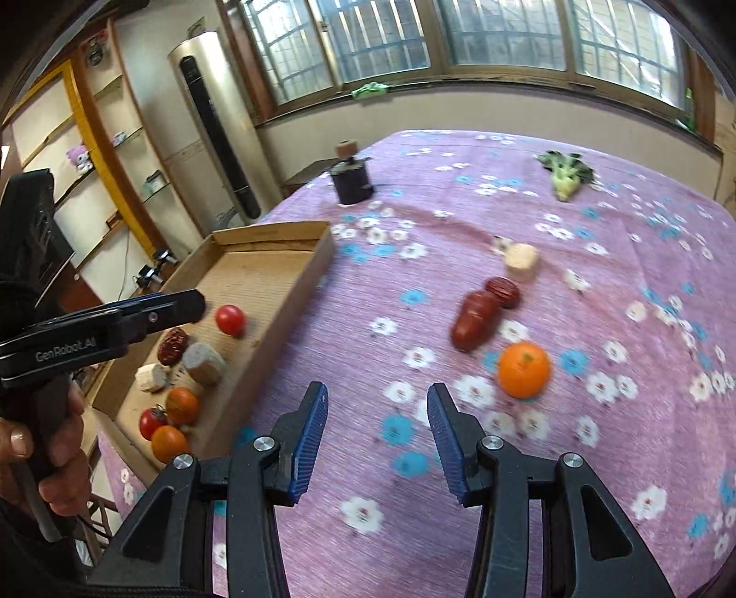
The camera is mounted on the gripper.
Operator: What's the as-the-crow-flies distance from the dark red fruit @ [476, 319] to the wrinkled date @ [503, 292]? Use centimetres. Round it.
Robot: 4 centimetres
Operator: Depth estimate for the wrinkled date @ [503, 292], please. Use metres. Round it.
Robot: 0.20 metres
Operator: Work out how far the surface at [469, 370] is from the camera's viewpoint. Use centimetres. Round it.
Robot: 19 centimetres
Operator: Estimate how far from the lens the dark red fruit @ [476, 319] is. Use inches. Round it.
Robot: 7 inches
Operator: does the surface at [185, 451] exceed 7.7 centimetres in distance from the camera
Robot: yes
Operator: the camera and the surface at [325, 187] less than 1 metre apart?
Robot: yes
